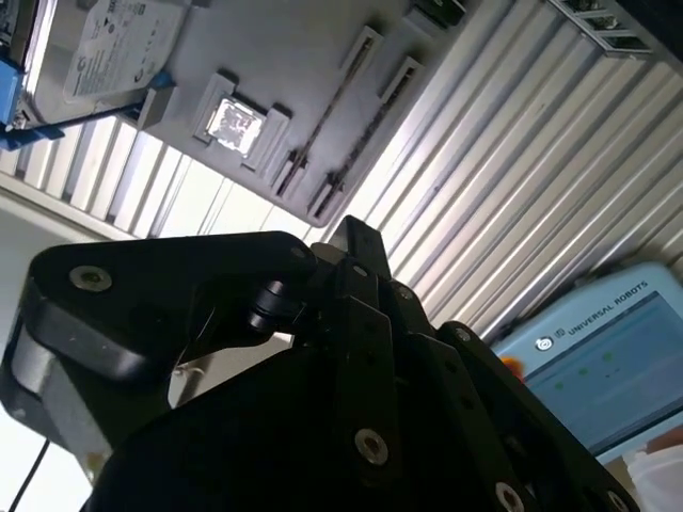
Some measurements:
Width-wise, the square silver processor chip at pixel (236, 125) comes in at 1.5 inches.
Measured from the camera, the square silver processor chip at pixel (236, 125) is 12.8 inches away.
